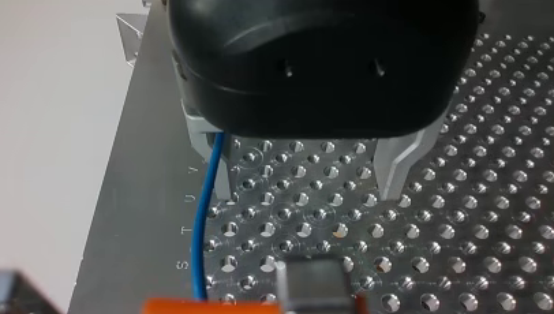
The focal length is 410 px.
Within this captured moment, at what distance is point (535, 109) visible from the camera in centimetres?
30.5

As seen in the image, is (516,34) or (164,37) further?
(516,34)

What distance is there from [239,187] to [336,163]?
2.47 inches

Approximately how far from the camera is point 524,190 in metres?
0.255

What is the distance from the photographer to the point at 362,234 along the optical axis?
227 millimetres

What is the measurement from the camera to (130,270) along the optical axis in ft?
0.670

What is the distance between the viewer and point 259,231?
0.223 m

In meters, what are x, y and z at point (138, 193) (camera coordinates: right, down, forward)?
(-0.078, 0.020, 0.233)

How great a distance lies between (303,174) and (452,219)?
8.9 cm

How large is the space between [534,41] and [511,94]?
0.278ft

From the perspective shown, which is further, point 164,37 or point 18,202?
point 164,37

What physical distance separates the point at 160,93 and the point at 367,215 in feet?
0.524

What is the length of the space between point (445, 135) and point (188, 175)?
17.0cm

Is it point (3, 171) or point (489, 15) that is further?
point (489, 15)

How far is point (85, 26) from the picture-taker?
14.13 inches

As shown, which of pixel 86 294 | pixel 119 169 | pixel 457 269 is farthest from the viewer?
pixel 119 169

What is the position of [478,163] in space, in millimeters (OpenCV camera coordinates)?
(129, 4, 266)

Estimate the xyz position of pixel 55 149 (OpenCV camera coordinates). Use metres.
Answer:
(-0.139, -0.005, 0.261)

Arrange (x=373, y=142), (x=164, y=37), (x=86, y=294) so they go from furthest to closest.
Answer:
1. (x=164, y=37)
2. (x=373, y=142)
3. (x=86, y=294)

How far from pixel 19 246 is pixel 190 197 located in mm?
90

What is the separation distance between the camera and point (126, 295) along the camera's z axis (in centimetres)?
19.6

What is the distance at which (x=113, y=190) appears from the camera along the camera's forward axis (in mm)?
233

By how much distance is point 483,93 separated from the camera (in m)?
0.310
